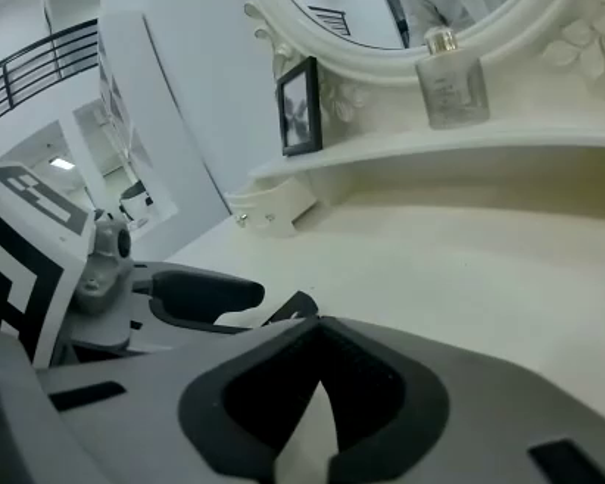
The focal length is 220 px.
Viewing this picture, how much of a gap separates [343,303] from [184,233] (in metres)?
1.23

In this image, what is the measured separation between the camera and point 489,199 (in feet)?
0.67

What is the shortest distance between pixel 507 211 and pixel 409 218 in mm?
110

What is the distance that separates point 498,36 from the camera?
0.12 metres

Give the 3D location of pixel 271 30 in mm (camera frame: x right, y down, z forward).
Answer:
(-67, -393, 307)

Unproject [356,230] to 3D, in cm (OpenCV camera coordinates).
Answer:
(6.8, -1.4, 27.3)

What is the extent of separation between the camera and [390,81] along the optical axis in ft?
0.78

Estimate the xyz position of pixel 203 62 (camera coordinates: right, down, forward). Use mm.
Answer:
(-366, -621, 608)

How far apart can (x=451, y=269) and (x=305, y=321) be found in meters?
0.14

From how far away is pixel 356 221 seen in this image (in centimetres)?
29.2

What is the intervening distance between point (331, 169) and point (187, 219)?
1.09m

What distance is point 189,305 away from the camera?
158 mm

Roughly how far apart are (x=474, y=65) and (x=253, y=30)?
1.403 feet

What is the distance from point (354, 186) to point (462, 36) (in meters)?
0.29

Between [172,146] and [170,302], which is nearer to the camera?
[170,302]

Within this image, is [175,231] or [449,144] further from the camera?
[175,231]

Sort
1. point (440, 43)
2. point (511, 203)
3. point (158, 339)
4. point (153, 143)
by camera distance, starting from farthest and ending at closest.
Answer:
point (153, 143), point (511, 203), point (440, 43), point (158, 339)

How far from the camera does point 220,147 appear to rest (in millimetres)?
910

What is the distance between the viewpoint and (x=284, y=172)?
0.33 metres

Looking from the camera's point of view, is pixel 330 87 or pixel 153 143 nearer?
pixel 330 87

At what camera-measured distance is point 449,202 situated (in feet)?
0.78

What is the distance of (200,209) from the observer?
1.23 metres

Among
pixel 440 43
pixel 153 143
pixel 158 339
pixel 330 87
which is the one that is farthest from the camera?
pixel 153 143
